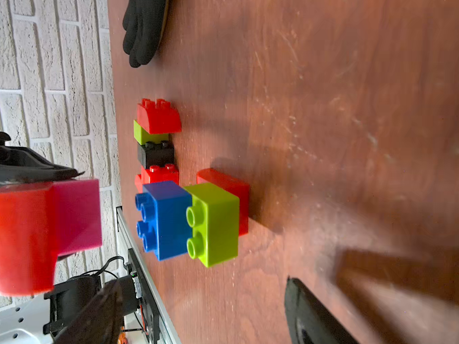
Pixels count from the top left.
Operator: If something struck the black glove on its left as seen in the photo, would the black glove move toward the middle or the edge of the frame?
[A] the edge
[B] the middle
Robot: [B] the middle
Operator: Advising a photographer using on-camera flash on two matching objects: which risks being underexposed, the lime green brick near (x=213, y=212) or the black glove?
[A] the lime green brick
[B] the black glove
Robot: [B] the black glove
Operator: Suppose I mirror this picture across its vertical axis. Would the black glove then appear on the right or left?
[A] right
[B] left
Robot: [A] right
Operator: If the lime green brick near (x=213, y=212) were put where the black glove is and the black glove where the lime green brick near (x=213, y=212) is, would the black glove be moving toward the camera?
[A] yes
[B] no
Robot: [A] yes
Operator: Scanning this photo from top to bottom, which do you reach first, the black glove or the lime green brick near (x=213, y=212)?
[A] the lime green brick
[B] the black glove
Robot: [B] the black glove
